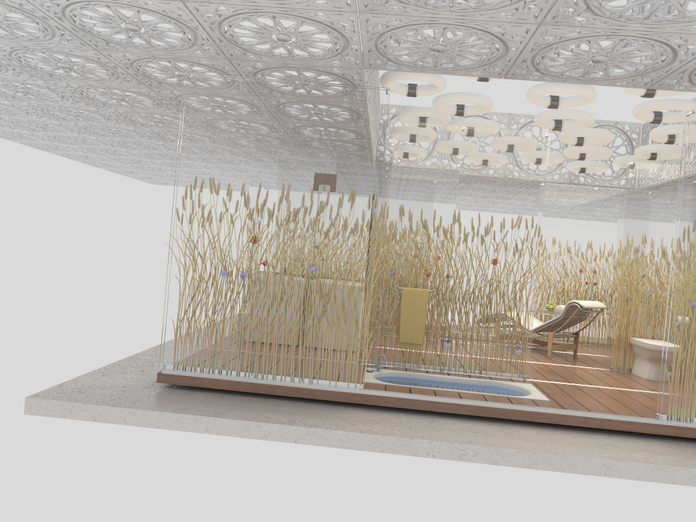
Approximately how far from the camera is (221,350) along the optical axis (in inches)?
207

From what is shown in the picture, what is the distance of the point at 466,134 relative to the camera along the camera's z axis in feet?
20.8

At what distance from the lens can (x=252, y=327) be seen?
5243mm

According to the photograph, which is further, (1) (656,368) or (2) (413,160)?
(1) (656,368)

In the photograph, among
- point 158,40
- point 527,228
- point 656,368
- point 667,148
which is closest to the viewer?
point 158,40

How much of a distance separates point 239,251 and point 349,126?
144cm

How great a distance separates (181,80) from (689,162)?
485 cm

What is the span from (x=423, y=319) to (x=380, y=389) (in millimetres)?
1252

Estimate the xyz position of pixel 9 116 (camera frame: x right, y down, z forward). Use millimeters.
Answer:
(-5198, -2216, 9246)

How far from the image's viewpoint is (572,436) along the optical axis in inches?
194

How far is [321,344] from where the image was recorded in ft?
17.1

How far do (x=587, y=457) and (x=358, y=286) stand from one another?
2201mm

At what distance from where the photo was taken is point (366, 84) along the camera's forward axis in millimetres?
5966

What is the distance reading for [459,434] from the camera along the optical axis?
4704 mm

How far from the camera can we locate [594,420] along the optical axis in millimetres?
5093

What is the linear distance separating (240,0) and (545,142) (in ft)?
11.9

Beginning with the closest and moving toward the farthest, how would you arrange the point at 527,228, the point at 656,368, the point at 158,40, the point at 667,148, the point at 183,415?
the point at 183,415 < the point at 158,40 < the point at 527,228 < the point at 656,368 < the point at 667,148

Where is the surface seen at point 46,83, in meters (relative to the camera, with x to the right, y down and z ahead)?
(-3.46, -2.03, 6.92)

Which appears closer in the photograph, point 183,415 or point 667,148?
point 183,415

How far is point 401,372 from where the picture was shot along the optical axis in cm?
617

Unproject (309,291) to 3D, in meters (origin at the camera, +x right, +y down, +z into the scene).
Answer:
(-0.33, 0.26, 5.21)

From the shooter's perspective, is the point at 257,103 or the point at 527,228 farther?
the point at 527,228

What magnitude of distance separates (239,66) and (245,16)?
1.25 metres
